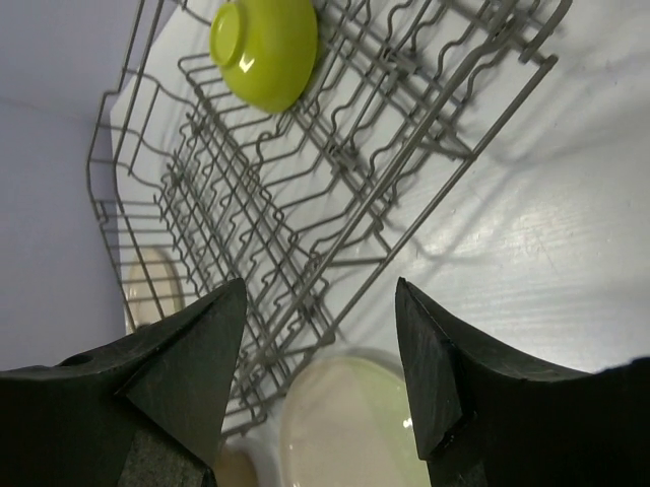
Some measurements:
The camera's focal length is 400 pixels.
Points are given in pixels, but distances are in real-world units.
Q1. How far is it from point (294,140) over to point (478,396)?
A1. About 13.5 inches.

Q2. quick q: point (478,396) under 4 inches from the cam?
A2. Yes.

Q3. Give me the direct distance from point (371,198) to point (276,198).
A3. About 5.6 inches.

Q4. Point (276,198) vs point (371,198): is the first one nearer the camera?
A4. No.

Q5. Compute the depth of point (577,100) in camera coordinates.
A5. About 8.2 inches.

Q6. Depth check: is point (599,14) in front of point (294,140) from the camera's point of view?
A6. Yes.

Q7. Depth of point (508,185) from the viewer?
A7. About 9.2 inches.

